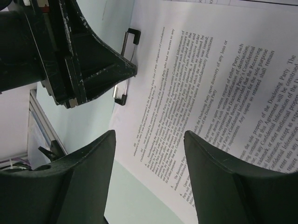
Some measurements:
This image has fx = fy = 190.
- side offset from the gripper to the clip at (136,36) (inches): 0.9 left
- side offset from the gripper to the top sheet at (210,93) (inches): 2.0 right
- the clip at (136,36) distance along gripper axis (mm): 131
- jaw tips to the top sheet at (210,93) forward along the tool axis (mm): 39
